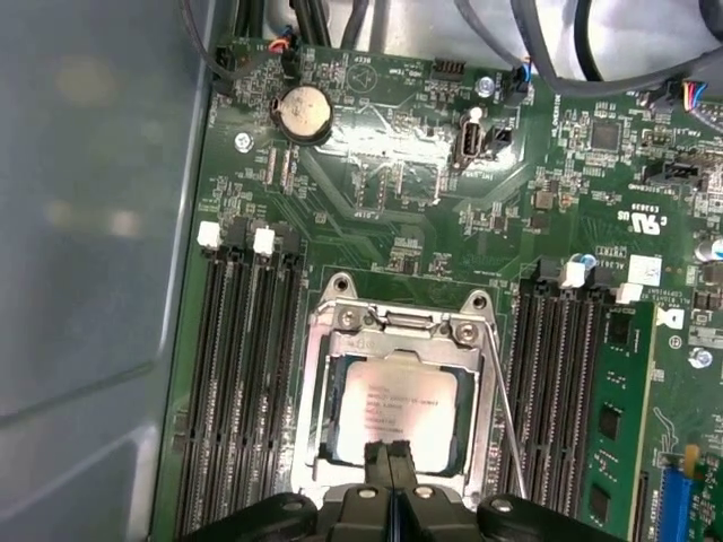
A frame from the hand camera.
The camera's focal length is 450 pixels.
Find the depth of the cpu @ (x=398, y=410).
A. 35 cm
B. 17 cm
B
Depth-wise, point (x=621, y=507) or point (x=531, y=471): which comes first?
A. point (x=531, y=471)
B. point (x=621, y=507)
B
Could you estimate how far point (x=694, y=86) is from the camera?
A. 49 cm
B. 17 cm
C. 28 cm
B
